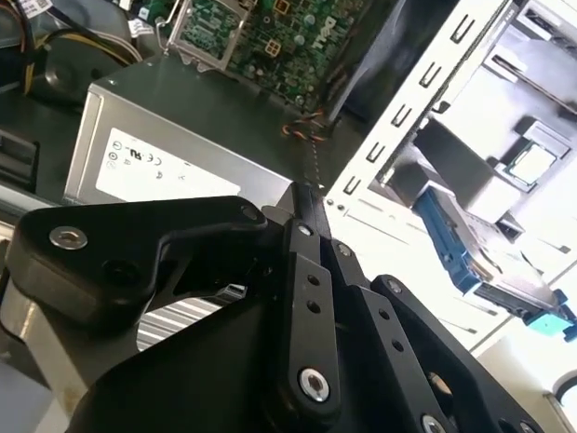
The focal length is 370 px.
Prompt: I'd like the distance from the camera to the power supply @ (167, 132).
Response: 203mm

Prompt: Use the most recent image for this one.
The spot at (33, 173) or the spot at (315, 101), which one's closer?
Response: the spot at (33, 173)

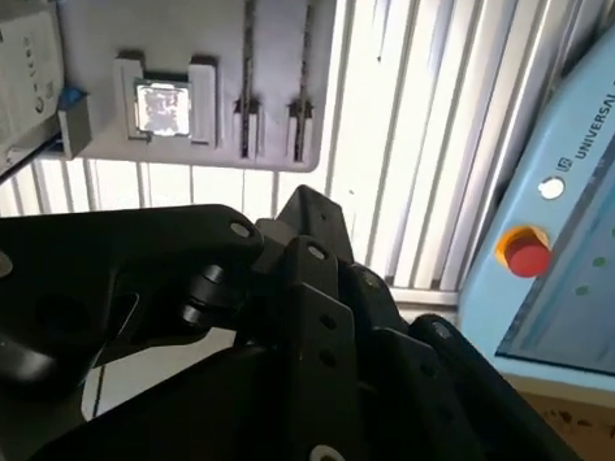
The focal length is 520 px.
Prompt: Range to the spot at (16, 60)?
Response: 270mm

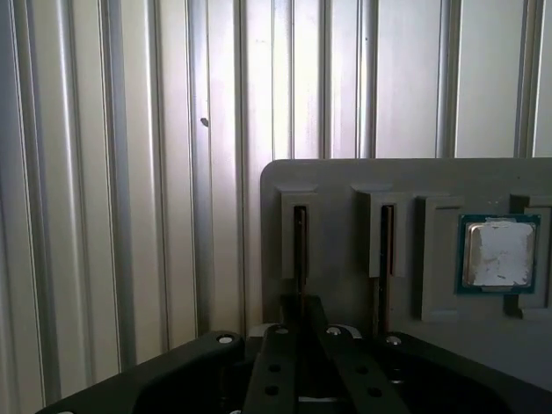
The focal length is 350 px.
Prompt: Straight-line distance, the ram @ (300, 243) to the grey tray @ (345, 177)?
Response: 37mm

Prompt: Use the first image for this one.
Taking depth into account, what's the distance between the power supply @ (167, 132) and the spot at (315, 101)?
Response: 168mm

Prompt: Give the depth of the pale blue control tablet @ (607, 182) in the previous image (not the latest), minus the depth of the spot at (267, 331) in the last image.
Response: 236mm

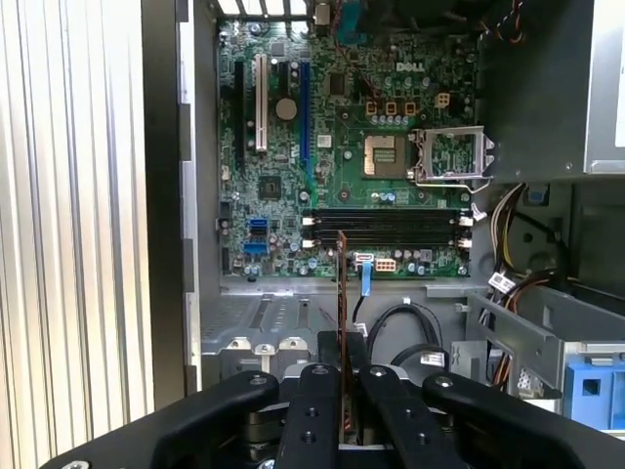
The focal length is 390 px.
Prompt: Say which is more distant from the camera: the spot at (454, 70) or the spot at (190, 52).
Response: the spot at (454, 70)

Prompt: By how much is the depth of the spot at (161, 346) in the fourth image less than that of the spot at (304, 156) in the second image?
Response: 118mm

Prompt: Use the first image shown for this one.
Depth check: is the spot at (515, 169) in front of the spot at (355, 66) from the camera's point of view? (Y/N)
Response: N

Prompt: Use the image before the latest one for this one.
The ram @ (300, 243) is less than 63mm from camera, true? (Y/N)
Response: N

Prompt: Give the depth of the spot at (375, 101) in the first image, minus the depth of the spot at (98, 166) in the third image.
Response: 26mm

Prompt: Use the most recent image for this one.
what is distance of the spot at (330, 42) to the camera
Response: 358mm

